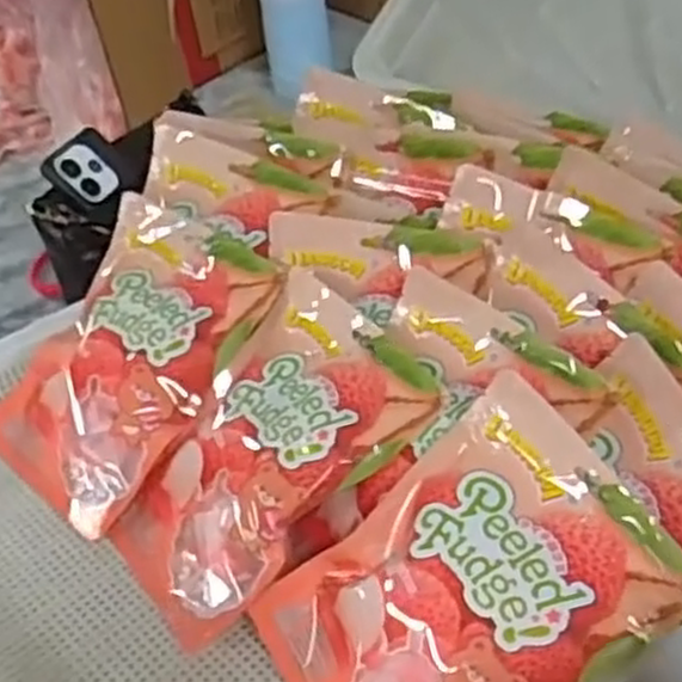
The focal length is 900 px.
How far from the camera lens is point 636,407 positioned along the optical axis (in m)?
0.493

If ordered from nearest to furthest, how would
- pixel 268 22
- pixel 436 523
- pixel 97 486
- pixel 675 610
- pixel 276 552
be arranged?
pixel 675 610 < pixel 436 523 < pixel 276 552 < pixel 97 486 < pixel 268 22

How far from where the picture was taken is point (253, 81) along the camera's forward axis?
1272 mm

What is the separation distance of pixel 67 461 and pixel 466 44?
2.512 ft

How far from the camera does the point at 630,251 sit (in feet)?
1.863

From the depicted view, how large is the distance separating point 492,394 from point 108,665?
0.276 meters

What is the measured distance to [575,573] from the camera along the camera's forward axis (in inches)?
17.24

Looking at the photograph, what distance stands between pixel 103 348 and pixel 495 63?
68.9 cm

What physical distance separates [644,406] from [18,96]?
3.331 ft

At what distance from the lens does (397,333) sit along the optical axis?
22.30 inches

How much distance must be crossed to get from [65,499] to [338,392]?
0.705ft

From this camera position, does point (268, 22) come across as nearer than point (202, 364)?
No

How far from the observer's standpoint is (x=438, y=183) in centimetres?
66.2

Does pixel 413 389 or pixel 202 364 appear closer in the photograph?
pixel 413 389

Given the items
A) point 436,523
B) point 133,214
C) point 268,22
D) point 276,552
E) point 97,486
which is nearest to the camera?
point 436,523

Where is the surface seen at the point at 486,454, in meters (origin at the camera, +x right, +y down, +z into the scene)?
(0.079, 0.062, 0.480)

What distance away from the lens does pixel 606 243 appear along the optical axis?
0.571 meters

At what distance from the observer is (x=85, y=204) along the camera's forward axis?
845 millimetres

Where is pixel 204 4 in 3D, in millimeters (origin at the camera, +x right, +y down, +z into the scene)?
(-168, -417, 1218)

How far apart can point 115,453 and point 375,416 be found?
192 mm

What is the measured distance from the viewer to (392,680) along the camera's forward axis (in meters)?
0.452

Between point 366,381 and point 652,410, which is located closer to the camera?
point 652,410

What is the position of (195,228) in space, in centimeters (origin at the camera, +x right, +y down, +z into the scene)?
(-10.3, -7.7, 66.8)
